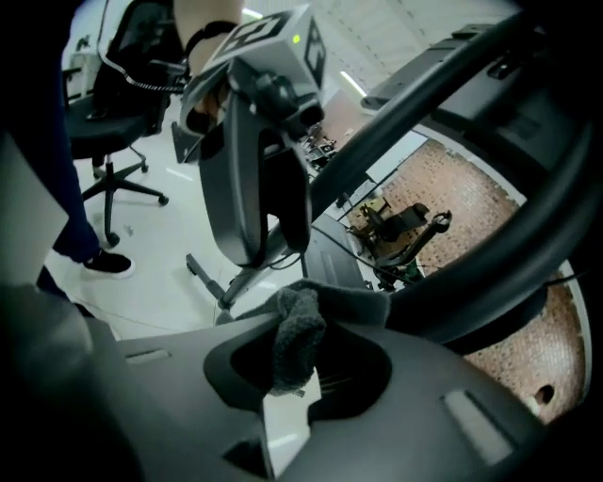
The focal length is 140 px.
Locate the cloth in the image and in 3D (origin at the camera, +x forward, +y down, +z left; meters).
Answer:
(299, 334), at (0.071, 0.052, 0.002)

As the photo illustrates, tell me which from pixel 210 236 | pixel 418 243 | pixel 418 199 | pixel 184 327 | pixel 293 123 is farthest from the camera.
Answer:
pixel 418 199

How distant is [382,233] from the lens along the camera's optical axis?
6.957 ft

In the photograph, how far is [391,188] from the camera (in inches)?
101.76

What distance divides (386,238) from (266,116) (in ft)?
8.226

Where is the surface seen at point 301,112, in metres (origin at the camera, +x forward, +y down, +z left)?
(0.095, -0.108, 0.001)

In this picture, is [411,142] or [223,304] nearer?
[223,304]

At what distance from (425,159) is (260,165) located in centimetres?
365.5

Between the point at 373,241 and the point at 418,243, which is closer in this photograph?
the point at 418,243

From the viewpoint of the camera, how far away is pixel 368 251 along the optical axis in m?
2.530

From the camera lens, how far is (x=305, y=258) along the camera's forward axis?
11.51 inches

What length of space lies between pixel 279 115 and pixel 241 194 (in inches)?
3.30

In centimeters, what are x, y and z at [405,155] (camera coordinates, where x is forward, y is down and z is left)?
(144.7, -112.0, -134.5)

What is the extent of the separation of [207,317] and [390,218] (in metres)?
2.568

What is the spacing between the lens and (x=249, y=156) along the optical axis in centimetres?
6.4

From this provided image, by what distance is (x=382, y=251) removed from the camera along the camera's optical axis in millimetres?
2422

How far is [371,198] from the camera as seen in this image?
99.86 inches

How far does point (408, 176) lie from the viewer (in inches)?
93.11
